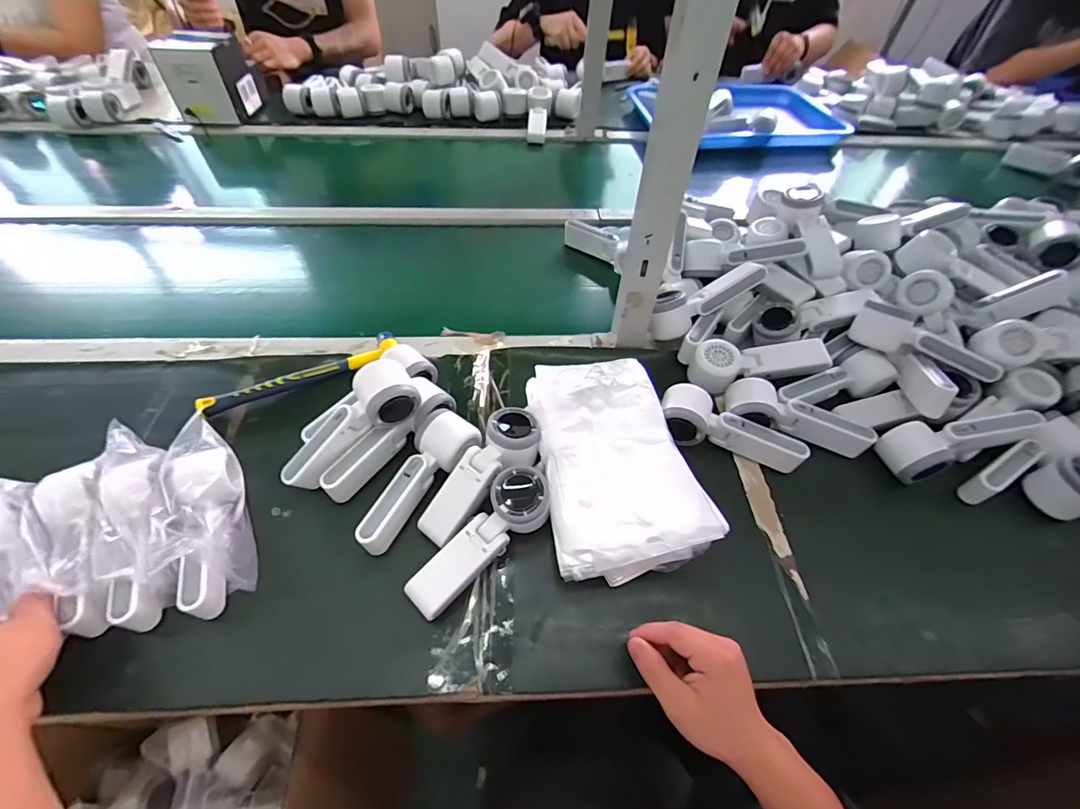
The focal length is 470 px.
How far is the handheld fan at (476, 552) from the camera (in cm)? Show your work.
Endpoints: (544, 476), (414, 606)
Actual span ~ 18.1 cm
Apparent span = sqrt((544 - 414)**2 + (606 - 476)**2) = 184 px
Distance = focal length * actual span / apparent span = 470 * 18.1 / 184 = 46.2 cm
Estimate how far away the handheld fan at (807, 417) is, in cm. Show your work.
Endpoints: (726, 388), (872, 446)
Actual span ~ 18.7 cm
Apparent span = sqrt((872 - 726)**2 + (446 - 388)**2) = 157 px
Distance = focal length * actual span / apparent span = 470 * 18.7 / 157 = 56.0 cm
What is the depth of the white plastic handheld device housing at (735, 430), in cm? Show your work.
Endpoints: (661, 398), (795, 469)
Actual span ~ 18.0 cm
Apparent span = sqrt((795 - 661)**2 + (469 - 398)**2) = 152 px
Distance = focal length * actual span / apparent span = 470 * 18.0 / 152 = 55.7 cm
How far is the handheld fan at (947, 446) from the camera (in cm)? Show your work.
Endpoints: (890, 473), (1041, 414)
Actual span ~ 18.4 cm
Apparent span = sqrt((1041 - 890)**2 + (473 - 414)**2) = 162 px
Distance = focal length * actual span / apparent span = 470 * 18.4 / 162 = 53.4 cm
